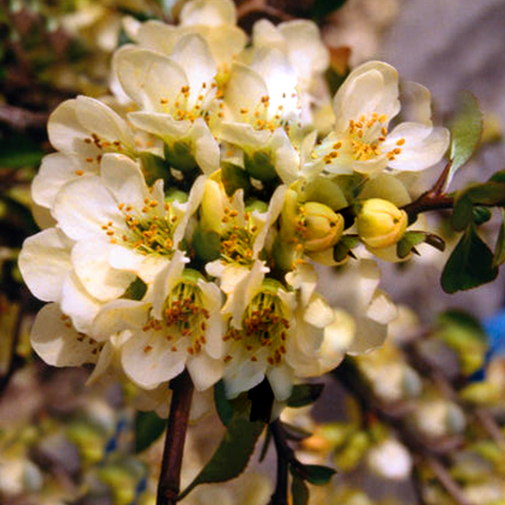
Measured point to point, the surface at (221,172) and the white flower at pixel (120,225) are 1.2 inches apart.
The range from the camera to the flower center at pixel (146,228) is 10.5 inches.
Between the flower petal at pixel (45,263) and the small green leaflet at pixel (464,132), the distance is 4.6 inches.
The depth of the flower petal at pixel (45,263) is 10.1 inches.
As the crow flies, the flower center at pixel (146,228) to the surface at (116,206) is 0.4 inches.
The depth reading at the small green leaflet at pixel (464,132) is 10.6 inches.
